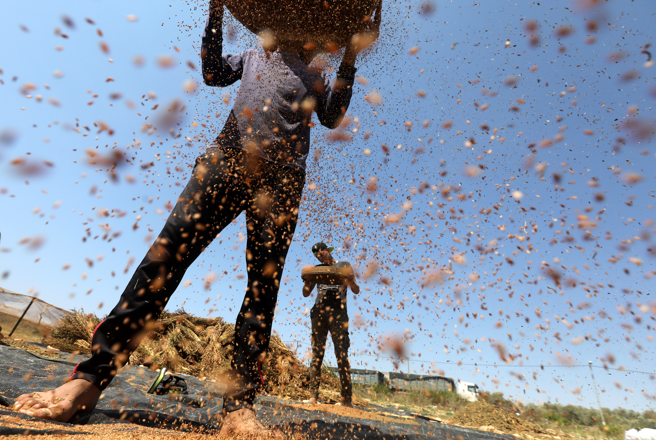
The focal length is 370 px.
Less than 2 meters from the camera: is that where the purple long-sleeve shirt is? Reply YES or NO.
YES
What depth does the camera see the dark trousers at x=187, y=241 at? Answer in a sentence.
The depth is 1.17 meters.
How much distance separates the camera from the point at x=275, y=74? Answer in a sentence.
It's 1.35 meters away.
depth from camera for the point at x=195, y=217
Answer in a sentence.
Its depth is about 1.18 meters.
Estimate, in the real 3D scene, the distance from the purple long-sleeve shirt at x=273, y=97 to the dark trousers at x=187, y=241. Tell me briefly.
About 0.58 meters.
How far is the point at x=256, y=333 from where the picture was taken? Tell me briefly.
About 1.19 meters.
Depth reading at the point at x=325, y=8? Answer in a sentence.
It's roughly 1.28 meters from the lens.
